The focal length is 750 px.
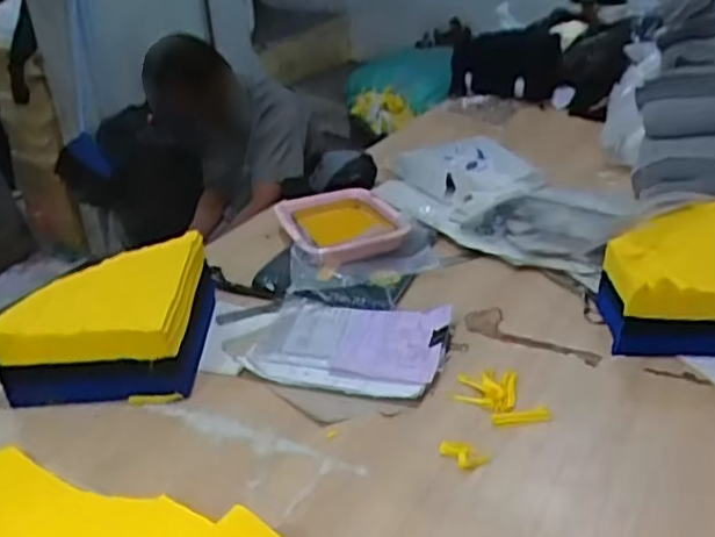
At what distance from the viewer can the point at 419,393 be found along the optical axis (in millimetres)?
1068

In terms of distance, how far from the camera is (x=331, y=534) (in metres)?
0.829

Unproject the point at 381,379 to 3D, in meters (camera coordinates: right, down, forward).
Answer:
(0.035, 0.164, 1.105)

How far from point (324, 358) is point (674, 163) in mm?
782

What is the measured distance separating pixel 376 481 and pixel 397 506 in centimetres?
6.6

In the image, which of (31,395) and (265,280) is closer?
(31,395)

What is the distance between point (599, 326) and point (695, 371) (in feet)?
0.572

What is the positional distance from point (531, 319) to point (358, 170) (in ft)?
2.239

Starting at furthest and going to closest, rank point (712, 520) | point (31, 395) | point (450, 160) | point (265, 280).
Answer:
point (450, 160) → point (265, 280) → point (31, 395) → point (712, 520)

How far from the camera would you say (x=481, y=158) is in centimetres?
175.4

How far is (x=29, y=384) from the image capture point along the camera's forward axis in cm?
106.8

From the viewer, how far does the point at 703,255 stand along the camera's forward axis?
1.180 m

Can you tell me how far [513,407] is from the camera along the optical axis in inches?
39.59

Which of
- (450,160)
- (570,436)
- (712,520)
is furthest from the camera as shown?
(450,160)

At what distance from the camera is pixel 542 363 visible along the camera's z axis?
110.5 centimetres

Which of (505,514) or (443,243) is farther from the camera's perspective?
(443,243)

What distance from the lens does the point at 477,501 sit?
86.3 cm

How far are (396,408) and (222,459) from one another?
0.248 m

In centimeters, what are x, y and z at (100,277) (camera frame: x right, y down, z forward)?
(-40.6, 1.4, 119.2)

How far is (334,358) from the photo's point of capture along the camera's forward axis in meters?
1.161

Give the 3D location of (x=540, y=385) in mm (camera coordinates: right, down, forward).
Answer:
(259, 165, 1046)

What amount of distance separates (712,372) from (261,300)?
0.731 metres

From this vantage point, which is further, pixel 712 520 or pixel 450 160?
pixel 450 160
